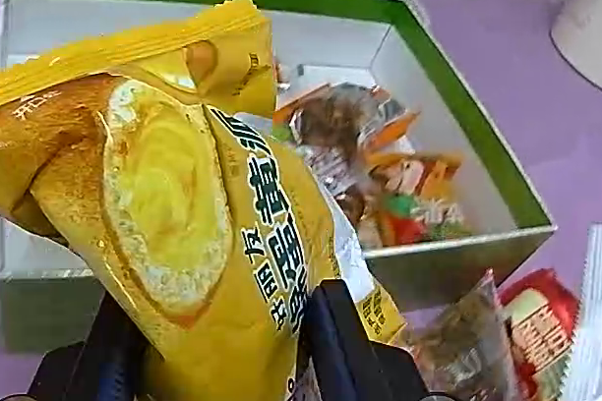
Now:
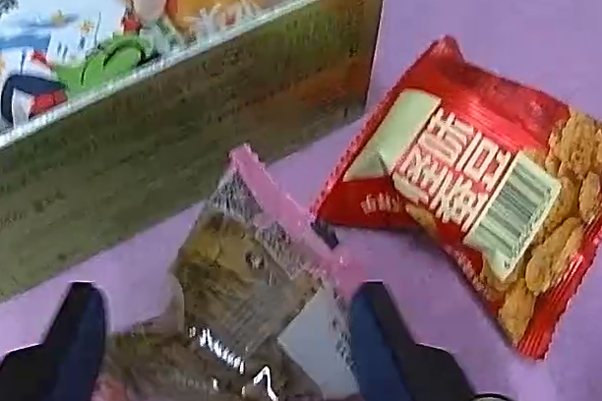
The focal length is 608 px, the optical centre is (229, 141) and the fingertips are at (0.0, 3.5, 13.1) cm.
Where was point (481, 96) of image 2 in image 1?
[567, 307]
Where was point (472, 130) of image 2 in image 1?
[558, 322]
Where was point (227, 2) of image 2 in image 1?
[446, 200]
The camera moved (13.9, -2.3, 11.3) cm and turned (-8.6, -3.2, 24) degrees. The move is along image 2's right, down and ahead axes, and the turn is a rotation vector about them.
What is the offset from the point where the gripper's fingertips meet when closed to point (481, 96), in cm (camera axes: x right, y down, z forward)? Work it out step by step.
In image 1: (567, 307)
Lens distortion: too large to triangulate
Depth ≈ 17.2 cm
Right of the camera ≈ 7.6 cm
Down from the camera ≈ -1.3 cm
Offset = (right, down, depth) - fingertips = (7.6, -1.3, 17.2) - (0.0, 3.5, 13.1) = (7.6, -4.8, 4.1) cm
Is that point where the fingertips would close? no
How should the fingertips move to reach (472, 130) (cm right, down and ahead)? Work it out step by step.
In image 1: (558, 322)
Lens distortion: too large to triangulate
Depth ≈ 16.8 cm
Right of the camera ≈ 7.1 cm
Down from the camera ≈ -0.3 cm
Offset = (right, down, depth) - fingertips = (7.1, -0.3, 16.8) - (0.0, 3.5, 13.1) = (7.1, -3.8, 3.7) cm
Is that point where the fingertips would close? no
